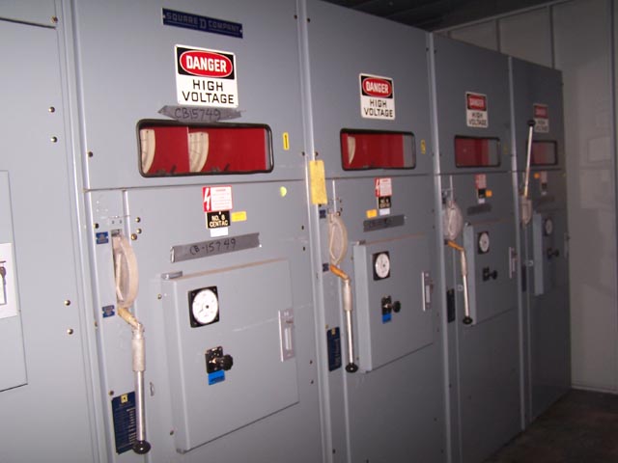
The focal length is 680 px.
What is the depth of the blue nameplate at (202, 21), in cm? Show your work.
Edges: (162, 16), (243, 31)
Physical size: about 25.4 cm
Apparent size = sqrt((243 - 162)^2 + (31 - 16)^2) = 82 px
Distance from the camera = focal length * physical size / apparent size = 680 * 25.4 / 82 = 210.6 cm
